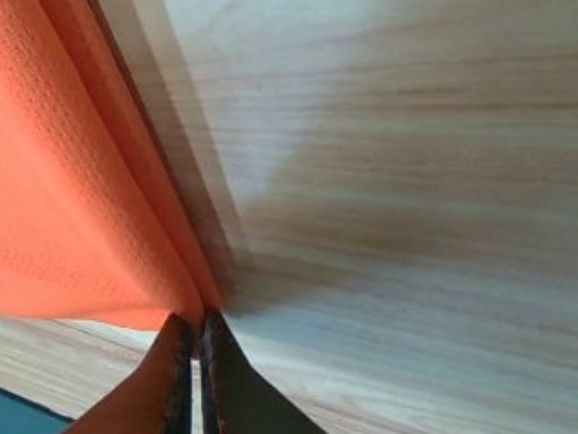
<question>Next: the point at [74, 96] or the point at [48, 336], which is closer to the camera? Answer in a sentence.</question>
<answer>Out of the point at [74, 96] and the point at [48, 336], closest to the camera is the point at [74, 96].</answer>
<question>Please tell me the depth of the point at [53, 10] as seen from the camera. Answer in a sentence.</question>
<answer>The range from the camera to the point at [53, 10] is 10.3 cm.</answer>
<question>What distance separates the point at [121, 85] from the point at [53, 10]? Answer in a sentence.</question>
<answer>Going straight from the point at [121, 85] to the point at [53, 10] covers 1.5 cm.</answer>
